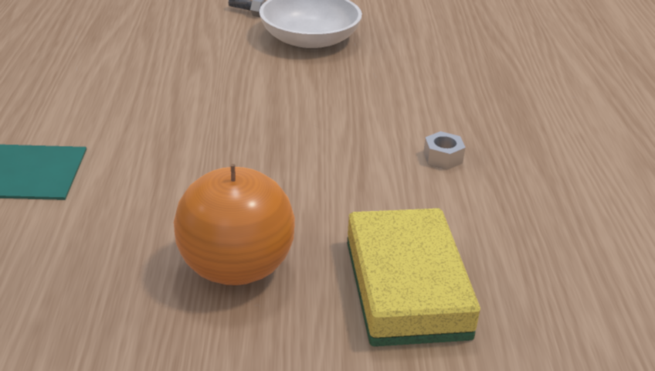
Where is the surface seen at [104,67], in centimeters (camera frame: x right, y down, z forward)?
(-18.5, -9.8, 67.9)

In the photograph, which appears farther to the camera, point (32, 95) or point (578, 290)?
point (32, 95)

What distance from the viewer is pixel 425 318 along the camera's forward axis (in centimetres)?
42.7

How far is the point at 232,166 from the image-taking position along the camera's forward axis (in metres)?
0.440

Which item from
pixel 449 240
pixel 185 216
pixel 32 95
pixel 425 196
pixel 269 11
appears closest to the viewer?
pixel 185 216

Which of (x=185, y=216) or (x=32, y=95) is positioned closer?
(x=185, y=216)

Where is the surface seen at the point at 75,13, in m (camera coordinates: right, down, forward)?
(-0.235, -0.160, 0.763)

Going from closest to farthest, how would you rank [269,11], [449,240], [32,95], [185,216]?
[185,216] < [449,240] < [32,95] < [269,11]

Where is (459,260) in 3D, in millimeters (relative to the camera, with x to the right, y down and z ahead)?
(74, 42, 458)

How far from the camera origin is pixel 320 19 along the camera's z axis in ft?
2.496

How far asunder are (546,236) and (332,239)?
13.6 cm

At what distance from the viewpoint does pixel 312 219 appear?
52.4 cm

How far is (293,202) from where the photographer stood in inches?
21.18

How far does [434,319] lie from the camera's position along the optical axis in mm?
428

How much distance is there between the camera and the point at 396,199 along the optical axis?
0.545 meters

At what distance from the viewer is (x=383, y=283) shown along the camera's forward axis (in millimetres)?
441

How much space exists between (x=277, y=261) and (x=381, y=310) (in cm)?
6.6

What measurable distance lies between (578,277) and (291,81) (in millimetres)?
293

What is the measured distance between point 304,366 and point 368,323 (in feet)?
0.135

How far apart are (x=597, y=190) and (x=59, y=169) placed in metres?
0.367

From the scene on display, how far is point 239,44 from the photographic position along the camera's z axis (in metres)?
0.724

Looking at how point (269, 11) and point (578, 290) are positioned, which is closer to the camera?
point (578, 290)

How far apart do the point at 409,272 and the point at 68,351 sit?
0.608ft
